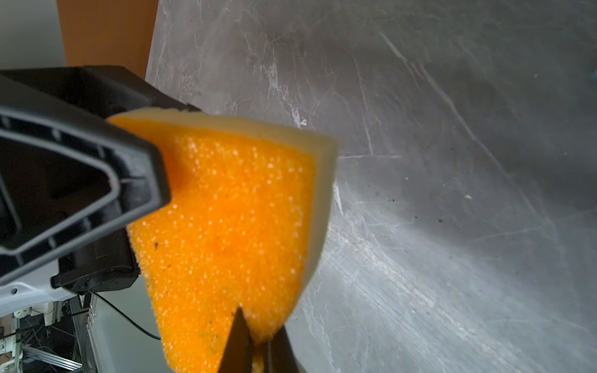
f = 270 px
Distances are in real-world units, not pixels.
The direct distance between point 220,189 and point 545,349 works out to 8 inches.
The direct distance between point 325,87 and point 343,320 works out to 7 inches.
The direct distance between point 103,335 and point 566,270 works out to 34 inches.
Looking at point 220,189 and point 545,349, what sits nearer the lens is point 220,189.
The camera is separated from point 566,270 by 7 inches.
